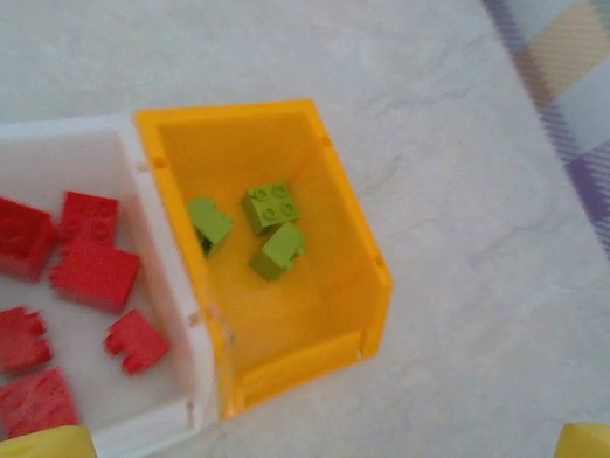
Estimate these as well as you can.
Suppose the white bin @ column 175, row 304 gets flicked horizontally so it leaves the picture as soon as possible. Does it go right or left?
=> left
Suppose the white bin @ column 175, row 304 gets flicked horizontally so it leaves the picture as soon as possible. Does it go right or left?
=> left
